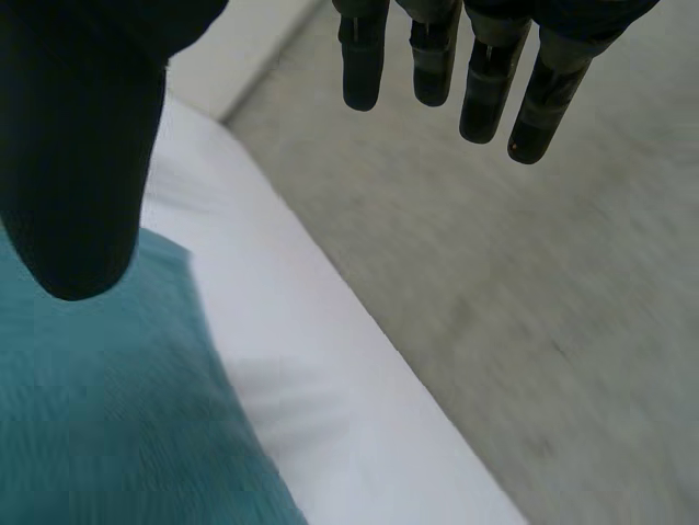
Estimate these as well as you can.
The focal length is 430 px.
**Question:** Which is at less depth: point (314, 266) or point (319, 20)?
[A] point (314, 266)
[B] point (319, 20)
**Answer:** A

**Question:** hey which is further back, point (620, 493) or point (439, 355)
[A] point (620, 493)
[B] point (439, 355)
**Answer:** B

**Question:** Quick one: point (403, 106) nearer the lens than point (556, 298)?
[A] No
[B] Yes
**Answer:** A

